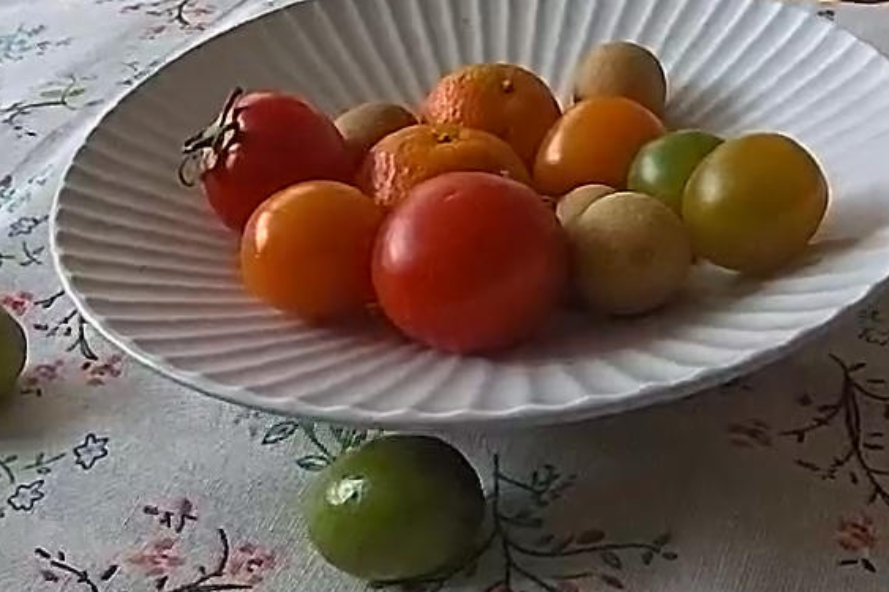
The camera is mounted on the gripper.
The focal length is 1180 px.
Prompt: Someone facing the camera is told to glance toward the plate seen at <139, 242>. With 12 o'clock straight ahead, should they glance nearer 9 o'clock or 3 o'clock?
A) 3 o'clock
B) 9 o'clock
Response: A

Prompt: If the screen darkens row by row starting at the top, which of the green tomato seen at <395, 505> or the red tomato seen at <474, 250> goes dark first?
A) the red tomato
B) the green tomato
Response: A

